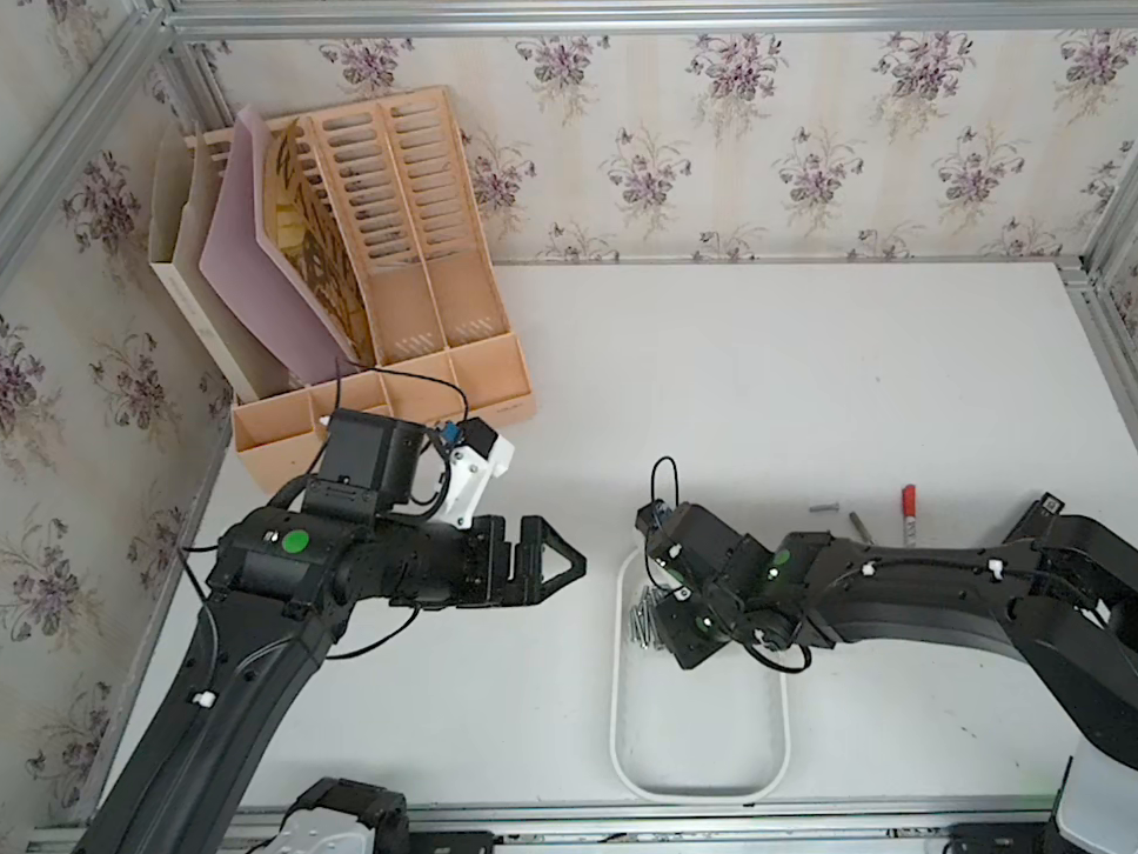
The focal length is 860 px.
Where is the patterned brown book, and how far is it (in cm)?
(305, 229), 99.4 cm
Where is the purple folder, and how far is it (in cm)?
(241, 265), 86.0 cm
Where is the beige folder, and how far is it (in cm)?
(181, 219), 84.0 cm
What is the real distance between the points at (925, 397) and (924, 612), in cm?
57.3
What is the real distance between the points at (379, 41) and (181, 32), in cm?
20.9
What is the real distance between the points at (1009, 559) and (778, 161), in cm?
74.2
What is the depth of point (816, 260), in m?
1.263
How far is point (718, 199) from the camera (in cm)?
119.8
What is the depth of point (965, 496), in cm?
99.1
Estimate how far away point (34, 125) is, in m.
0.788
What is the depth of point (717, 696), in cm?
85.0
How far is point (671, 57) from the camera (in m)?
1.044
